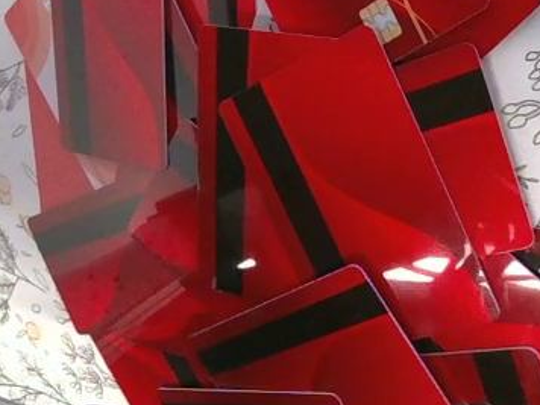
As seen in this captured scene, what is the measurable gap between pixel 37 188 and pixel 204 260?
9.2 cm

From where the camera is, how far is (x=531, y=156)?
6.28 inches

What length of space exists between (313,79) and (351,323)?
0.239 ft

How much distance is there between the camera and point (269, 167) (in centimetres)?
19.4

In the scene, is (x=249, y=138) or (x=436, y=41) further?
(x=249, y=138)

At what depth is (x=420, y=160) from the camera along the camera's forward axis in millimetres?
170

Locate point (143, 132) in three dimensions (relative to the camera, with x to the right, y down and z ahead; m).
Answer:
(-0.042, -0.023, 0.220)

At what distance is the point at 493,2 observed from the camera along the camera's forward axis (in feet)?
0.504

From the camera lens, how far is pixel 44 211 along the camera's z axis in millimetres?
269

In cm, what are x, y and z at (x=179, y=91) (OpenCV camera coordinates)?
(-2.9, -3.5, 20.8)

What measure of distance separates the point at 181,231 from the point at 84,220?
2.03 inches

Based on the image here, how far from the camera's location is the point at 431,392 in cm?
18.7

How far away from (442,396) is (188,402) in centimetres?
10.6

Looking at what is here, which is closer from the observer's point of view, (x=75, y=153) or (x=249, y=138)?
(x=249, y=138)

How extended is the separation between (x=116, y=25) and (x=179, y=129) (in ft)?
0.135

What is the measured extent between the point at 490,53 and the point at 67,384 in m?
0.236

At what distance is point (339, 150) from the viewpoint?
181mm

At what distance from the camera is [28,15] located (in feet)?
0.795

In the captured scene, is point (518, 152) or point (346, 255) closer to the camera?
point (518, 152)

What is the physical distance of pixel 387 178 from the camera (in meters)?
0.176

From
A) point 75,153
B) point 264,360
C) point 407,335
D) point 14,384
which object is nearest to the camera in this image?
point 407,335

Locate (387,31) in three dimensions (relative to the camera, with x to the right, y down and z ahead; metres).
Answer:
(0.030, -0.044, 0.167)

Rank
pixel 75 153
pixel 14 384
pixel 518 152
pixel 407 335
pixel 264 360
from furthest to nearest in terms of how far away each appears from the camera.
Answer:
pixel 14 384 → pixel 75 153 → pixel 264 360 → pixel 407 335 → pixel 518 152
